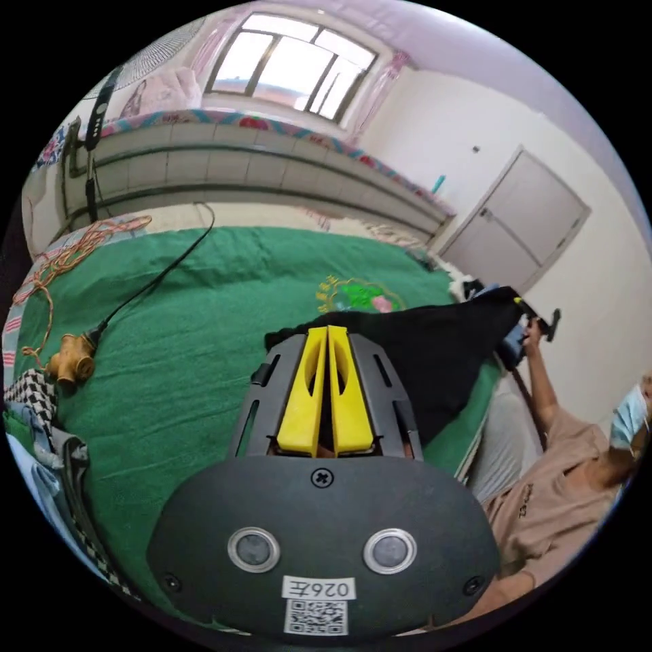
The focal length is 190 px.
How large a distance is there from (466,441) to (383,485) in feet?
1.67

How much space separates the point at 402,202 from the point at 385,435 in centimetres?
211.9

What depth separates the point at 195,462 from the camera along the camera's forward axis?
0.17 meters

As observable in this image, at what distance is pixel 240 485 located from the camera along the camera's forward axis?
4.2 centimetres

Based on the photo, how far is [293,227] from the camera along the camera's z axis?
58.8 cm

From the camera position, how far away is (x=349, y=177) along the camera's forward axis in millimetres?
1154

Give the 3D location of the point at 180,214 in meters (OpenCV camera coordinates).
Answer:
(-0.468, -0.368, 0.422)

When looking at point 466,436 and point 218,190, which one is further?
point 218,190

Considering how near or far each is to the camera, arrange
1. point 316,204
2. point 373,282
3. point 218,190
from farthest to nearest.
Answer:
point 316,204, point 218,190, point 373,282

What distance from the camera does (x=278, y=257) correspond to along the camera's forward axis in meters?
0.46

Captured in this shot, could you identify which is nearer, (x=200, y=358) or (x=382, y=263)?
(x=200, y=358)

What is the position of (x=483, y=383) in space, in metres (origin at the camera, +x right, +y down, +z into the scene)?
(0.535, 0.177, 0.520)

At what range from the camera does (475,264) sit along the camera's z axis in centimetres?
194.7

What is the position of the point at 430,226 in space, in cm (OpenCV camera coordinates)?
(131.4, -138.0, 207.5)

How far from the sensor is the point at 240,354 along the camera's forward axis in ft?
0.94

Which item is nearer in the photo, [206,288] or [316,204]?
[206,288]

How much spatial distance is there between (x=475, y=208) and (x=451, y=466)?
2844 millimetres

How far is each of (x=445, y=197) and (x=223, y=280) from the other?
9.795 feet

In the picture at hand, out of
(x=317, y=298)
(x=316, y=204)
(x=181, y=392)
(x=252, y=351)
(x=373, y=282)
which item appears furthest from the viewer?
(x=316, y=204)

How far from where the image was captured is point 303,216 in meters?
0.68

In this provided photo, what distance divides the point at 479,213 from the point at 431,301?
2.29 m

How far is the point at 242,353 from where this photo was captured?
28.9 cm

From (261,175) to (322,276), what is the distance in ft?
3.27
